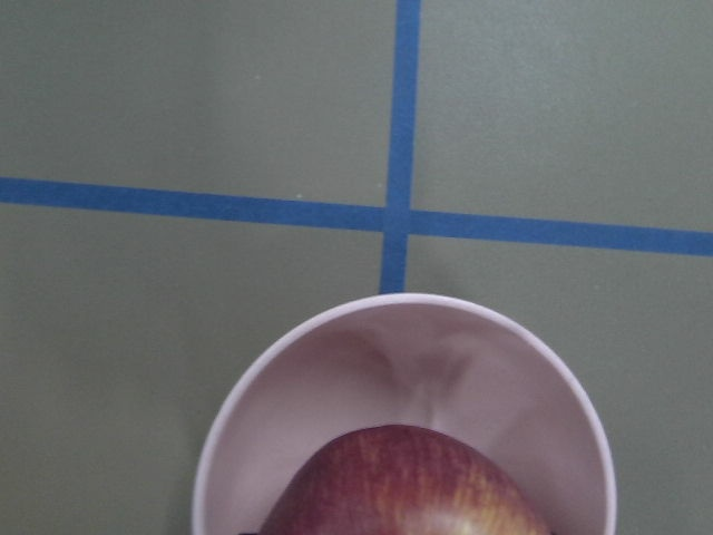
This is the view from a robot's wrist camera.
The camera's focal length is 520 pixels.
How far into the scene is the point at (265, 290), counting from the camera? In millimeters, please. 193
How far off is the point at (18, 390) from the point at (224, 65)? In millimeters, please. 142
Depth to the point at (224, 65), please. In millimeters, please. 197
depth of the point at (549, 293)
In millimeters, please. 198
What is the depth value of the point at (253, 242)? In millimeters, please. 194
Next, the distance between the point at (265, 290) and the point at (364, 394). In millimeters, please. 53
